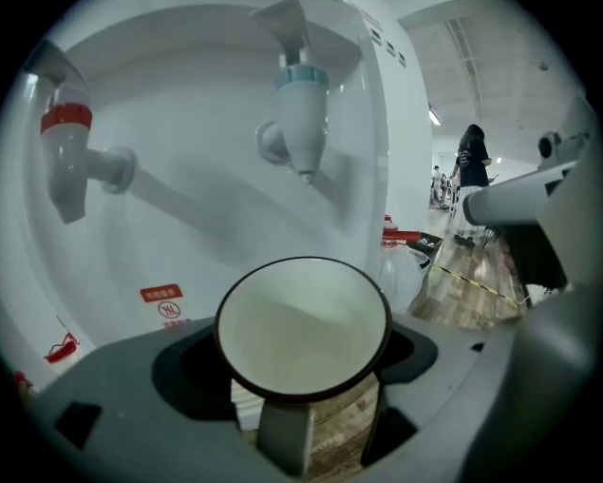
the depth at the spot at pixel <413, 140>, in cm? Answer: Around 56.9 cm.
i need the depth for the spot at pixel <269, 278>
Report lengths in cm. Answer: The depth is 9.7 cm.
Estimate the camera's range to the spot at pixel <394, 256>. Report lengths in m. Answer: I'd estimate 0.347 m.
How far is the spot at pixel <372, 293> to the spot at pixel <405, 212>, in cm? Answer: Somewhere around 82.4 cm.
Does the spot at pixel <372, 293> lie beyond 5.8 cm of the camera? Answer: Yes
